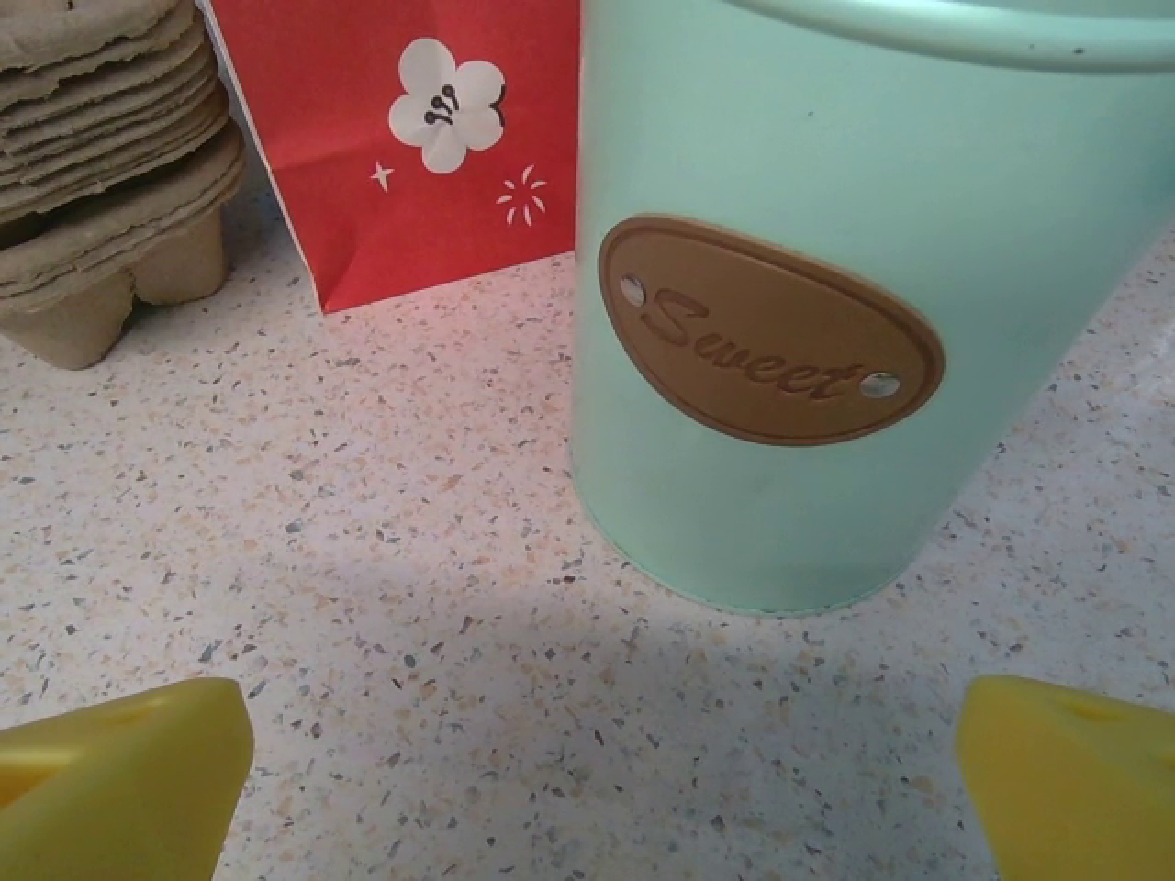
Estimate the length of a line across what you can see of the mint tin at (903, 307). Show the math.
True span ≈ 8.9 cm
Edges: (577, 307), (1098, 307)
Apparent span = 1098 - 577 = 521 px
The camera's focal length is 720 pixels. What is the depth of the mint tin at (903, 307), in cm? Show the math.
Depth = focal length * true span / apparent span = 720 * 8.9 / 521 = 12.3 cm
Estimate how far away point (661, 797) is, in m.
0.153
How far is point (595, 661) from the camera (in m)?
0.171
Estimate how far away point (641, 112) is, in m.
0.102
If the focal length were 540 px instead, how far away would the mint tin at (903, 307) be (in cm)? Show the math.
Depth = focal length * true span / apparent span = 540 * 8.9 / 521 = 9.2 cm
